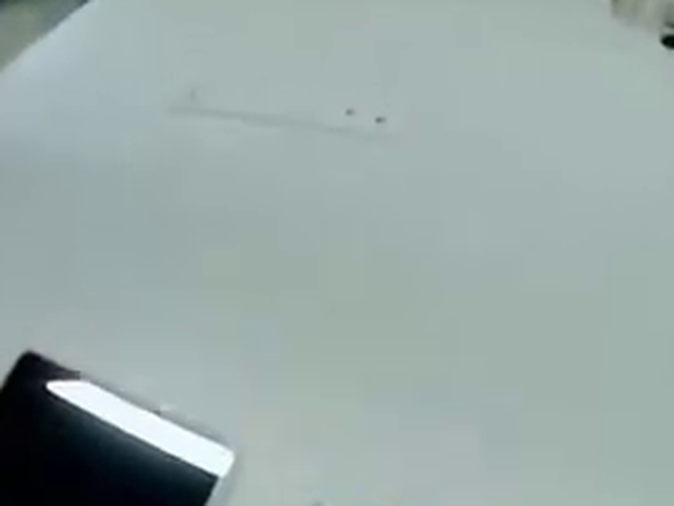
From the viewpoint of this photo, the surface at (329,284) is 422 mm away.
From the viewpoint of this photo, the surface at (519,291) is 401 mm away.
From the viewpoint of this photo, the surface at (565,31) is 664 mm away.
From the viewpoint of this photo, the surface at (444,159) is 503 mm away.
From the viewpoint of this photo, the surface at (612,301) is 389 mm away.
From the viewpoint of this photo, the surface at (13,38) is 3081 mm away.
